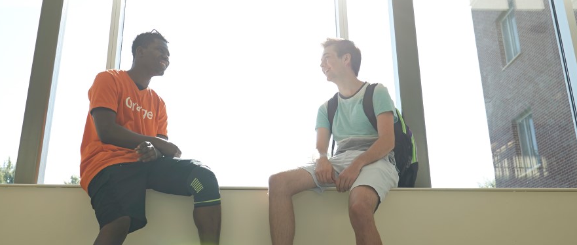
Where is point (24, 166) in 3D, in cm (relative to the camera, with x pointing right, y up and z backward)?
(-152, -25, -284)

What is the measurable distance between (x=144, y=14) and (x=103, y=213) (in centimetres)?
187

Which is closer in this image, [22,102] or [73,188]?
[73,188]

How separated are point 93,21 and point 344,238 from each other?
2176 mm

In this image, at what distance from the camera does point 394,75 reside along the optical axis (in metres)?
3.30

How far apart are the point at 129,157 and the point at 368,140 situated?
3.55 feet

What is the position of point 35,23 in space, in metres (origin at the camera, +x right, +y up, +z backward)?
(-1.74, 0.68, -3.38)

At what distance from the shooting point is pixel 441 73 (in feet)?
11.6

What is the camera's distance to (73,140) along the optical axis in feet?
10.2

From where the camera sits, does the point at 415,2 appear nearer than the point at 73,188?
No

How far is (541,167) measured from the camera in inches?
137

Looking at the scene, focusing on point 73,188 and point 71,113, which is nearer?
point 73,188

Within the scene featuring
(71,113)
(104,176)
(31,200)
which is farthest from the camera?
(71,113)

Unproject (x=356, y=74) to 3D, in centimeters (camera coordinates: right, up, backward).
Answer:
(34, 24, -260)

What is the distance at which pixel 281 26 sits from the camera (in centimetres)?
353

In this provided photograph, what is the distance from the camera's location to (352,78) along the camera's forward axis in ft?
8.42

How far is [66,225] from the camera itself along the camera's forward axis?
7.84 ft

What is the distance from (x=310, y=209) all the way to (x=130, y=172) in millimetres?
878

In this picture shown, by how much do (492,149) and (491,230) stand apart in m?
0.99

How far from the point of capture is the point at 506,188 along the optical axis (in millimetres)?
2670

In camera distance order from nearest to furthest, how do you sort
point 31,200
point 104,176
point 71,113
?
point 104,176 → point 31,200 → point 71,113

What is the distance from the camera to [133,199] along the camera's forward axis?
2022 millimetres

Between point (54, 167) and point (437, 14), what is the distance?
274 cm
